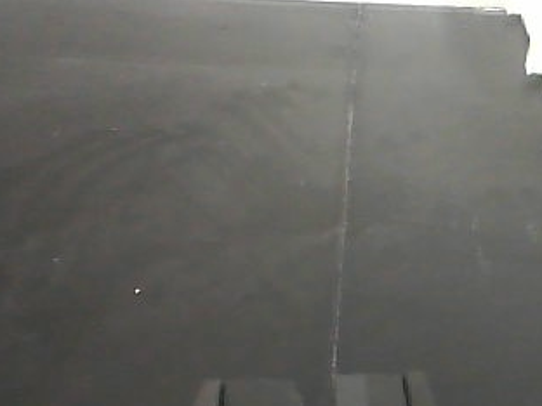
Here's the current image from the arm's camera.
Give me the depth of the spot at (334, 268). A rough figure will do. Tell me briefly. Approximately 0.41 meters.
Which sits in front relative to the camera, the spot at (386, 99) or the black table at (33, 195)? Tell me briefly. Should be the black table at (33, 195).
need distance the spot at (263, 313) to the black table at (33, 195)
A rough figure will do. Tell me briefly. I get 0.16 meters.
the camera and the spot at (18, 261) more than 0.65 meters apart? no
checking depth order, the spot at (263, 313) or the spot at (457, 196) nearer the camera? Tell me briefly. The spot at (263, 313) is closer.
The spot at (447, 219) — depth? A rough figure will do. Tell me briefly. I'd estimate 0.45 meters.
